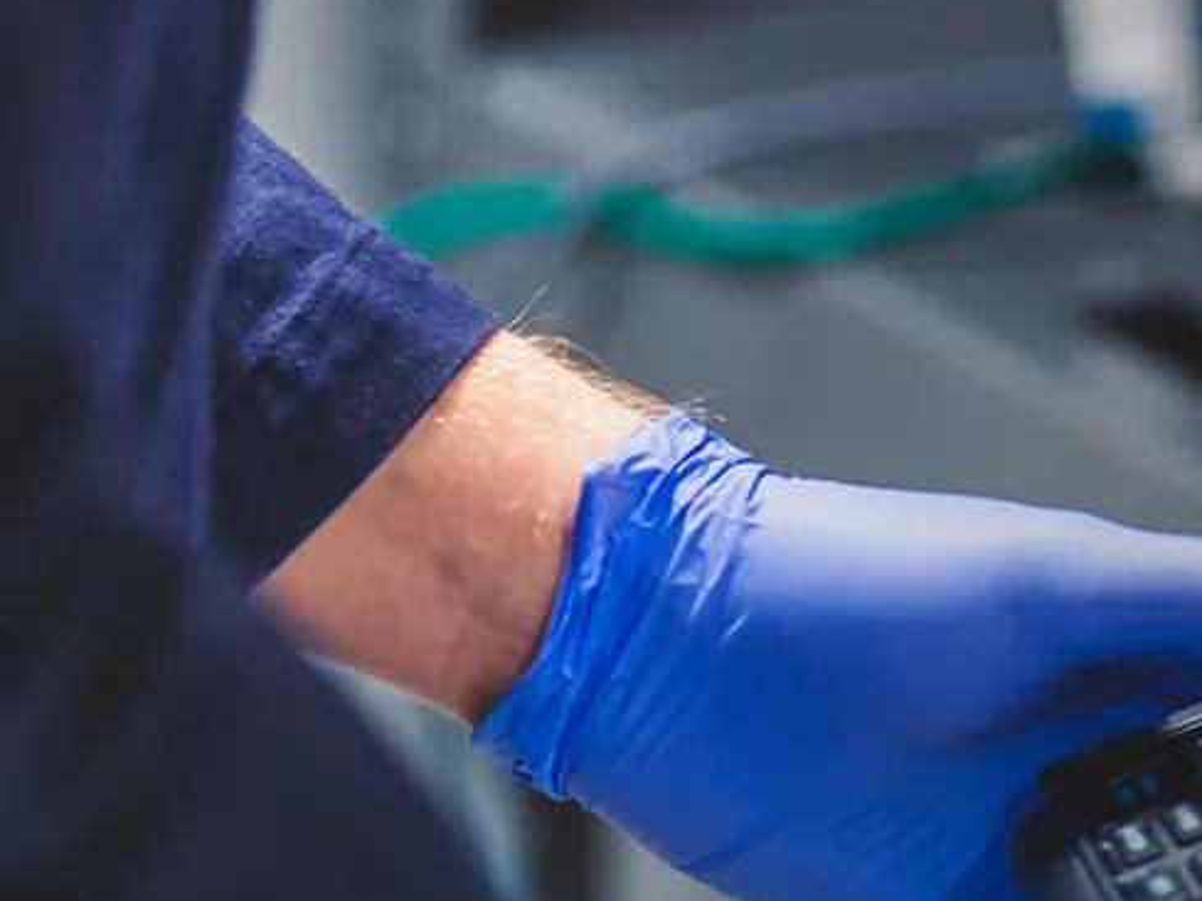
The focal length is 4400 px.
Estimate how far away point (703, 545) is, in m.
0.919
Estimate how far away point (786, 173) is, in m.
1.416
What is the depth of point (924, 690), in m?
0.884
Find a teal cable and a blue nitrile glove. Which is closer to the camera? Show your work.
Teal cable: at (730, 227), depth ≈ 134.4 cm
Blue nitrile glove: at (892, 690), depth ≈ 88.5 cm
Compare the depths: 88.5 < 134.4
Closer: blue nitrile glove
